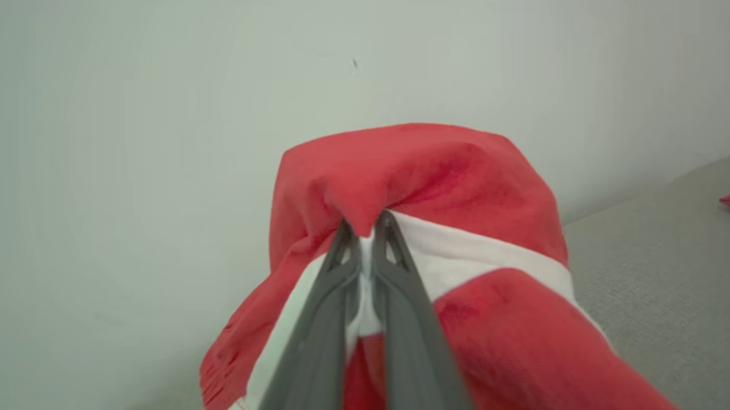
Give me the range from the camera to the point at (470, 55).
approximately 16.2 inches
How far into the scene is the point at (25, 102), counting from the camera?
approximately 12.0 inches
Please report the distance between the lens and the point at (274, 138).
approximately 15.2 inches
From where the camera sits, does the point at (386, 23) lie nearer than the point at (119, 48)? True or false?
false
